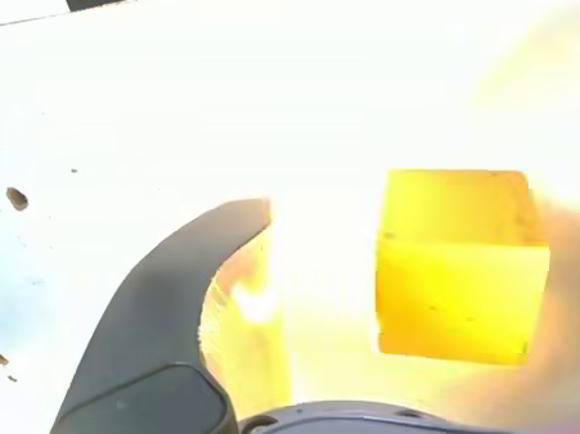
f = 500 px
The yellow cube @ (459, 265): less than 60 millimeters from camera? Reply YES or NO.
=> NO
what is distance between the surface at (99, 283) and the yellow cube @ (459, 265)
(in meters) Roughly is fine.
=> Approximately 0.16 meters
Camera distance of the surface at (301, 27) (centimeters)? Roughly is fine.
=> Approximately 14 centimeters
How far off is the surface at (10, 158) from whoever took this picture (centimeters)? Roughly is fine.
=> Approximately 19 centimeters
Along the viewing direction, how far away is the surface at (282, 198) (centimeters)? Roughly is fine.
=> Approximately 17 centimeters
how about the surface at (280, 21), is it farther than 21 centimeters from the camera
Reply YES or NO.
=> NO
